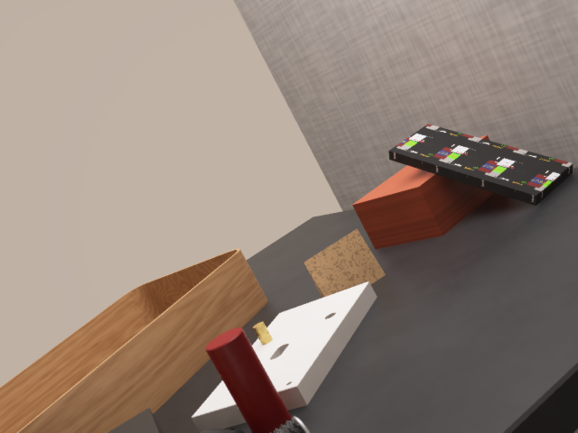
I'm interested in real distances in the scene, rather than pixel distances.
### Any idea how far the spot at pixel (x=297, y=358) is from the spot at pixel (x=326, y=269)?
15 centimeters

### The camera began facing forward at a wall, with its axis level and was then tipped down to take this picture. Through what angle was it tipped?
9°

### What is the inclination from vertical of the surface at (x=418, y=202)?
0°

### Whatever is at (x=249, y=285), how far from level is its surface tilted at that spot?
90°

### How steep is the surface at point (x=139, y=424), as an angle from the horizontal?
0°

